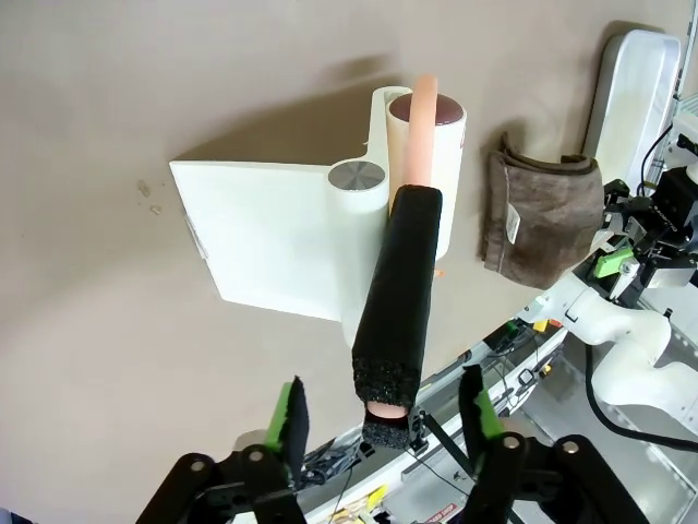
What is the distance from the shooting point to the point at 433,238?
0.13 m

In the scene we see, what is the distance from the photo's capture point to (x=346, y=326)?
21.0cm

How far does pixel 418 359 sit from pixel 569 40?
35.6 centimetres

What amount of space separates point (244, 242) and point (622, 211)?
34.8 centimetres

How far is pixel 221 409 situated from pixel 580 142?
492 mm

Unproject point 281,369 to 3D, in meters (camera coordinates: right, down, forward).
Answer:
(-0.060, 0.090, 0.342)

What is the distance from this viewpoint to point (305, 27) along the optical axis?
0.578 ft

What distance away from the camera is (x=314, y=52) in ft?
0.62

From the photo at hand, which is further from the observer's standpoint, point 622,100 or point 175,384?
point 622,100

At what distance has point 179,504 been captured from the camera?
0.07 m

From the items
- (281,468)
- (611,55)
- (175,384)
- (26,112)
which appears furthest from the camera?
(611,55)

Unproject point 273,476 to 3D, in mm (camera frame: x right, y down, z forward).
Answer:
(-18, 50, 85)

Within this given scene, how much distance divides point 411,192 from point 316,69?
96 mm

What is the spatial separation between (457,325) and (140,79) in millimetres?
454

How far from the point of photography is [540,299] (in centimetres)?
85.7

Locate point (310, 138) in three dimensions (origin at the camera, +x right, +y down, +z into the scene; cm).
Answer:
(-2.2, -7.5, 22.0)

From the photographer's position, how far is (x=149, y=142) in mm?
169

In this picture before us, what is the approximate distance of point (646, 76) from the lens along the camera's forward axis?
0.42 metres

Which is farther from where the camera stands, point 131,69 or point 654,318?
point 654,318

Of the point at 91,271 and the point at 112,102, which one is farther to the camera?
the point at 91,271

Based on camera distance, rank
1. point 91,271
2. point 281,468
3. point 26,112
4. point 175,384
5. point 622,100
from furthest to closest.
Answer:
point 622,100
point 175,384
point 91,271
point 26,112
point 281,468

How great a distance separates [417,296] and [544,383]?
138.02 inches

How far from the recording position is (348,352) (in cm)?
38.5
